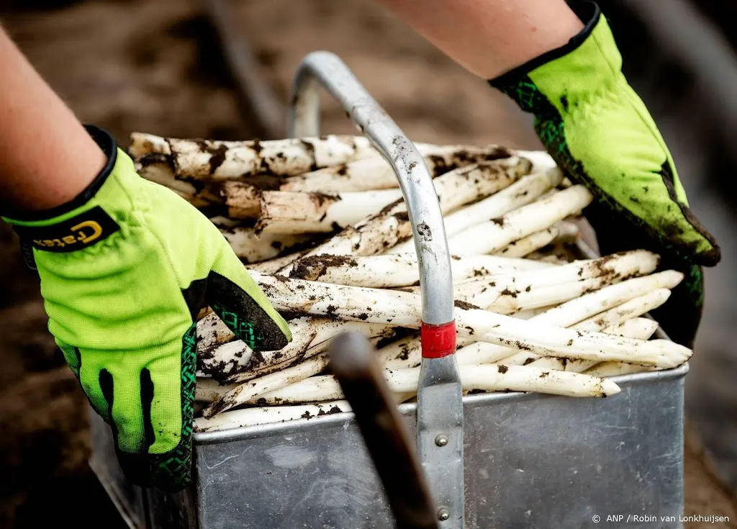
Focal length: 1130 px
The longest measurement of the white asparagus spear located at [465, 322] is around 229 mm.
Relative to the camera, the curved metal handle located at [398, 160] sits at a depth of 575 mm.
